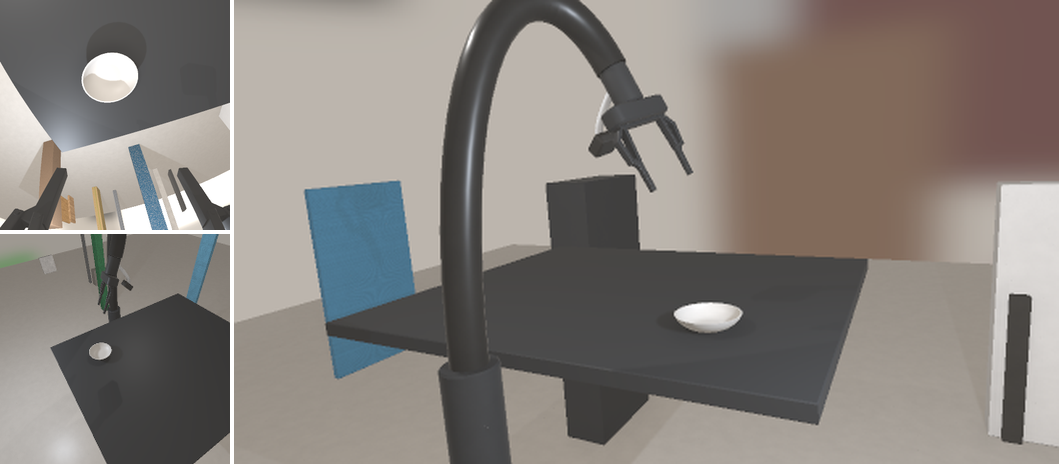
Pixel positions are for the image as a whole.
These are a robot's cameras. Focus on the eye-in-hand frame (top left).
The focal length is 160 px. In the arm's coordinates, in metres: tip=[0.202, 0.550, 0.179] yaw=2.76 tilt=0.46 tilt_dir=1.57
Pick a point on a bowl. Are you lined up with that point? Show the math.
Bowl: at (110, 77)
Where the gripper would land: (95, 60)
Error right in the image ~ 0.031 m
Error up in the image ~ -0.051 m
Image right, in the arm's axes = (cos(yaw), sin(yaw)) = (cos(2.76), sin(2.76)) = (-0.928, 0.372)
Image up, in the arm's axes = (-sin(yaw), cos(yaw)) = (-0.372, -0.928)
Move = error right * image right + error up * image up = 0.031 * (-0.928, 0.372) + (-0.051) * (-0.372, -0.928) = (-0.010, 0.059) m
New position = tip + move = (0.202, 0.550) + (-0.010, 0.059) = (0.192, 0.609) m
Distance to move = sqrt((-0.010)**2 + 0.059**2) = 0.060 m
Lined up (within 0.02 m)? 0.060 >= 0.02, so no
